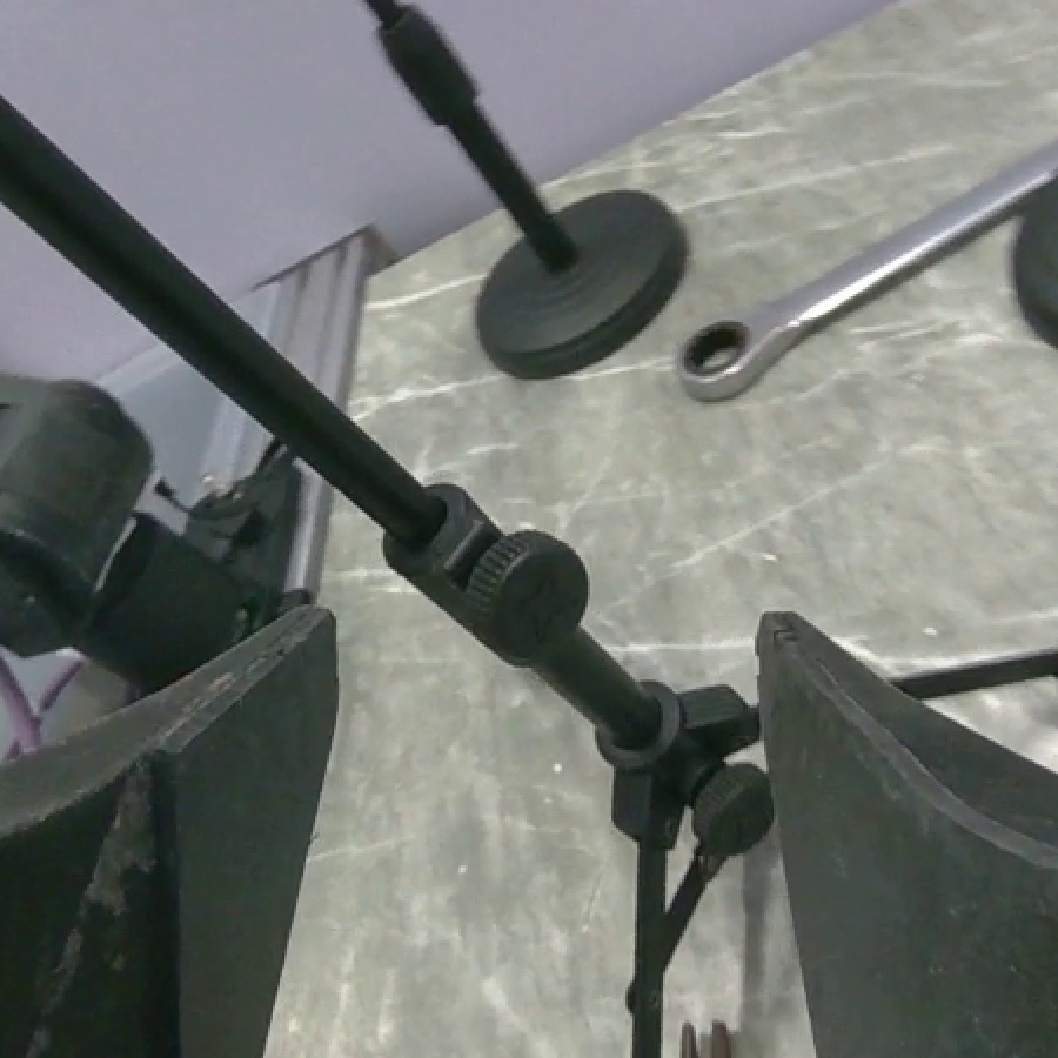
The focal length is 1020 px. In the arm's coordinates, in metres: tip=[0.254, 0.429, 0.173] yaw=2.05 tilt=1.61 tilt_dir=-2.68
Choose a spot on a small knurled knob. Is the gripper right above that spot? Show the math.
Small knurled knob: at (525, 581)
Going straight down, the gripper lands at: (859, 968)
Gap right in the image: about -0.010 m
Gap up in the image: about 0.018 m
Image right, in the arm's axes = (cos(yaw), sin(yaw)) = (cos(2.05), sin(2.05)) = (-0.461, 0.887)
Image up, in the arm's axes = (-sin(yaw), cos(yaw)) = (-0.887, -0.461)
Move = gap right * image right + gap up * image up = -0.010 * (-0.461, 0.887) + 0.018 * (-0.887, -0.461) = (-0.011, -0.017) m
Goal = tip + move = (0.254, 0.429) + (-0.011, -0.017) = (0.243, 0.412) m
Length of the move = sqrt((-0.011)^2 + (-0.017)^2) = 0.02025 m
Lined up (within 0.02 m)? 0.02025 >= 0.02, so no
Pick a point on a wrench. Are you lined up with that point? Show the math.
Wrench: at (727, 356)
Going straight down, the gripper lands at: (859, 968)
Gap right in the image: about -0.008 m
Gap up in the image: about 0.233 m
Image right, in the arm's axes = (cos(yaw), sin(yaw)) = (cos(2.05), sin(2.05)) = (-0.461, 0.887)
Image up, in the arm's axes = (-sin(yaw), cos(yaw)) = (-0.887, -0.461)
Move = gap right * image right + gap up * image up = -0.008 * (-0.461, 0.887) + 0.233 * (-0.887, -0.461) = (-0.203, -0.115) m
Goal = tip + move = (0.254, 0.429) + (-0.203, -0.115) = (0.051, 0.314) m
Length of the move = sqrt((-0.203)^2 + (-0.115)^2) = 0.233 m
Lined up (within 0.02 m)? 0.233 >= 0.02, so no
